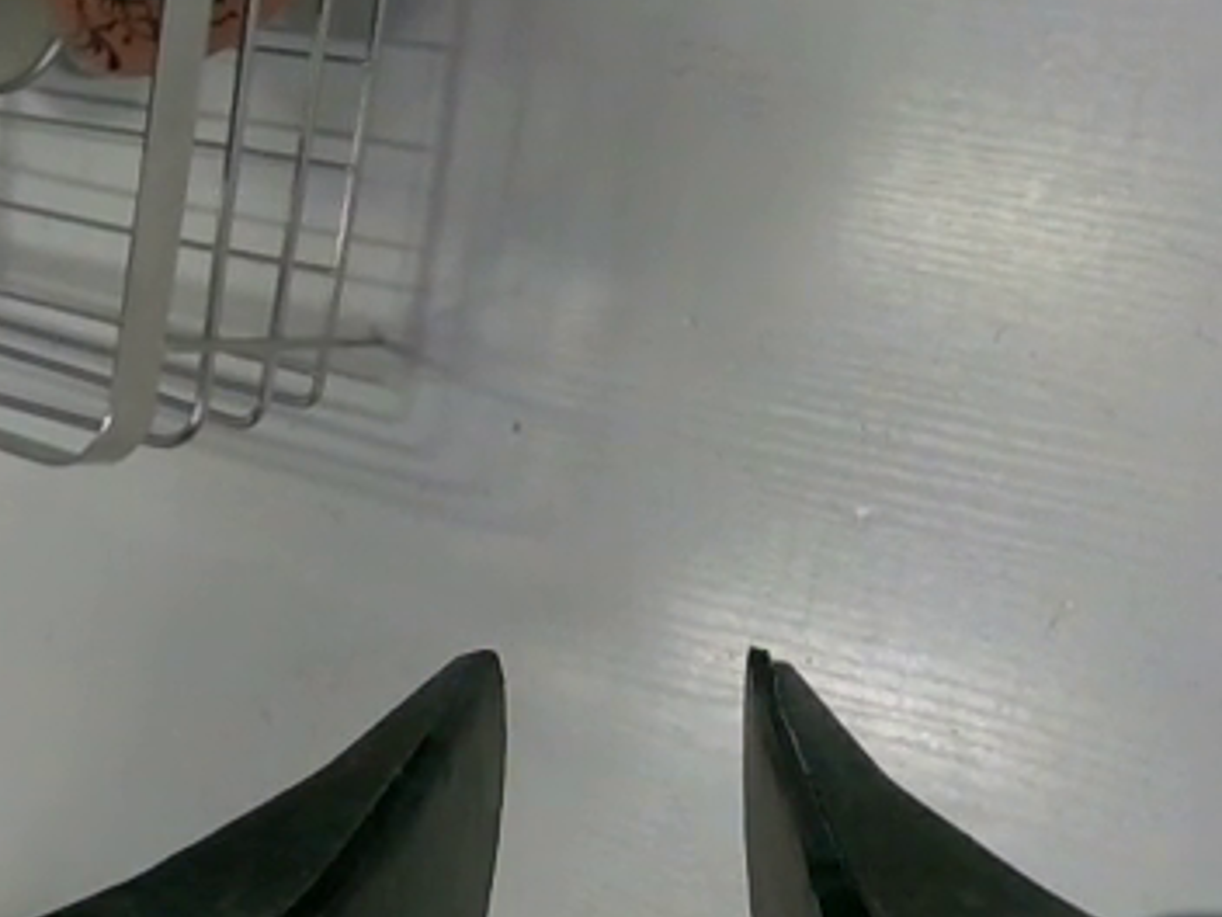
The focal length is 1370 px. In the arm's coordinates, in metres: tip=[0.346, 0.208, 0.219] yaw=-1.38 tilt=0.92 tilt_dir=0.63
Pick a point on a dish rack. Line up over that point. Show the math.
Dish rack: pixel (71, 269)
Going straight down, the gripper lands at: (1069, 545)
Offset right in the picture ≈ -0.349 m
Offset up in the picture ≈ 0.084 m
Picture right, in the arm's axes = (cos(yaw), sin(yaw)) = (cos(-1.38), sin(-1.38)) = (0.190, -0.982)
Picture up, in the arm's axes = (-sin(yaw), cos(yaw)) = (0.982, 0.190)
Move = offset right × picture right + offset up × picture up = -0.349 × (0.190, -0.982) + 0.084 × (0.982, 0.190) = (0.016, 0.359) m
Target = tip + move = (0.346, 0.208) + (0.016, 0.359) = (0.362, 0.567) m
Distance to move = √(0.016² + 0.359²) = 0.359 m
Already lined up (within 0.02 m)? 0.359 ≥ 0.02, so no
